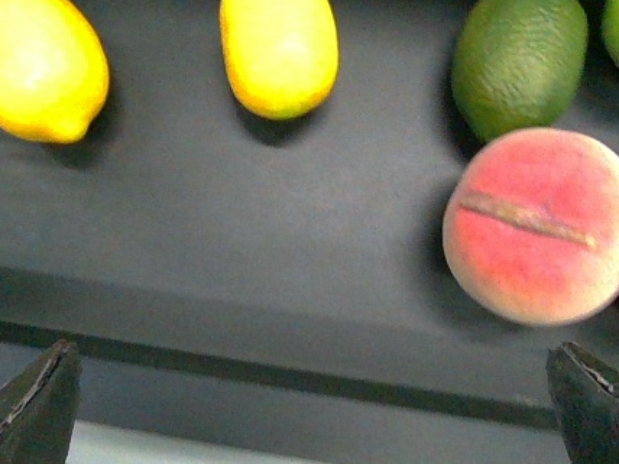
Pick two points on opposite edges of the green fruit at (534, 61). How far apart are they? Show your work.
True span ≈ 5.5 cm
Edges: (456, 47), (582, 70)
Span in the image = √((582 − 456)² + (70 − 47)²) = 128 px
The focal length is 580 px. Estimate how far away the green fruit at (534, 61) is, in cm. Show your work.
Depth = focal length × true span / span in the image = 580 × 5.5 / 128 = 24.9 cm
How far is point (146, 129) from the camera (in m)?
0.302
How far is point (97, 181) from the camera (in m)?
0.299
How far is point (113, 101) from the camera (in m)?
0.305
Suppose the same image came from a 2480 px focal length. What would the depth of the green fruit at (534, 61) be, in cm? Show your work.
Depth = focal length × true span / span in the image = 2480 × 5.5 / 128 = 106.6 cm
